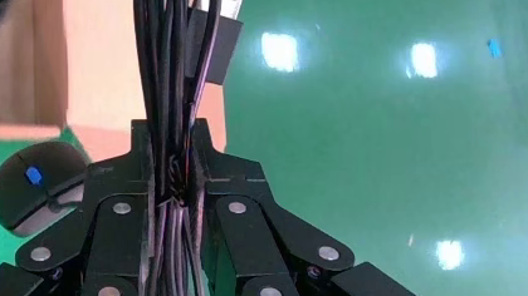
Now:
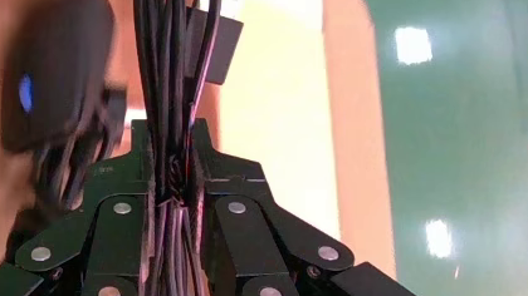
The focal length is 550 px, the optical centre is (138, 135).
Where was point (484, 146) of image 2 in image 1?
[327, 56]
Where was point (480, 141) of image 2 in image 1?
[323, 52]
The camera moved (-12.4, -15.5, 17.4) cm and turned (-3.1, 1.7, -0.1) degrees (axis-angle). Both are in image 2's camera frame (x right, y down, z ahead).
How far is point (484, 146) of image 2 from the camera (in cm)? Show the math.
In image 1: (327, 56)
Lens distortion: small
Corrected for the turn = (327, 56) rotated by (3.1, -1.7, 0.1) degrees = (311, 27)
Disparity in x = 311 − 484 = -173 px
Pixels from centre = 311 − 138 = 173 px
Depth = (focal length × move right − pixels from centre × move ahead) / disparity = (550 × (-12.4) − 173 × 17.4) / (-173) = (-6820 − 3010.2) / (-173) = -9830.2 / (-173) = 56.8 cm
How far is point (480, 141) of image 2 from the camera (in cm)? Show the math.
In image 1: (323, 52)
Lens distortion: small
Corrected for the turn = (323, 52) rotated by (3.1, -1.7, 0.1) degrees = (307, 23)
Disparity in x = 307 − 480 = -173 px
Pixels from centre = 307 − 138 = 169 px
Depth = (focal length × move right − pixels from centre × move ahead) / disparity = (550 × (-12.4) − 169 × 17.4) / (-173) = (-6820 − 2940.6) / (-173) = -9760.6 / (-173) = 56.4 cm
